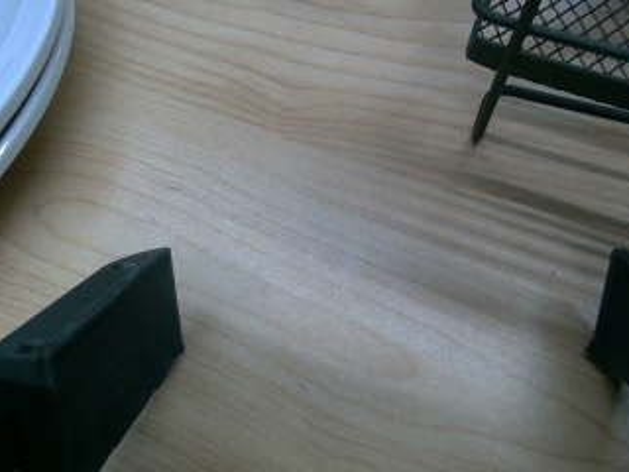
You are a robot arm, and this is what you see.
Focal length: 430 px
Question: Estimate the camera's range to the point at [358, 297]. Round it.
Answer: 10 cm

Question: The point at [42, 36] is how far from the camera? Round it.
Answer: 11 cm

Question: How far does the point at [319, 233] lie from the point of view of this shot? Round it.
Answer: 11 cm

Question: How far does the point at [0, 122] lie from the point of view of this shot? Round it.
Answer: 10 cm

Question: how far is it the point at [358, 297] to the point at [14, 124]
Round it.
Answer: 9 cm

